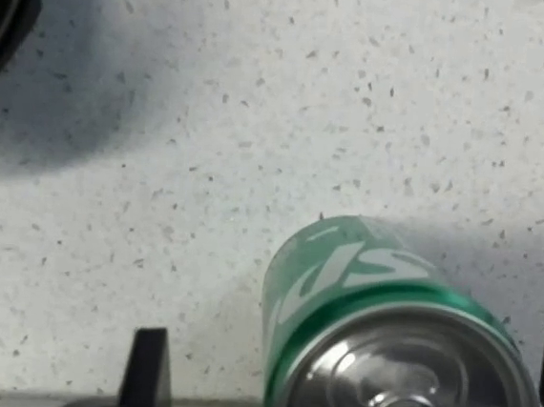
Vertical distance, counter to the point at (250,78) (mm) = 0
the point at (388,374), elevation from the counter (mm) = 102
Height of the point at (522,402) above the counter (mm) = 100
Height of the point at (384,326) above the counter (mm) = 100
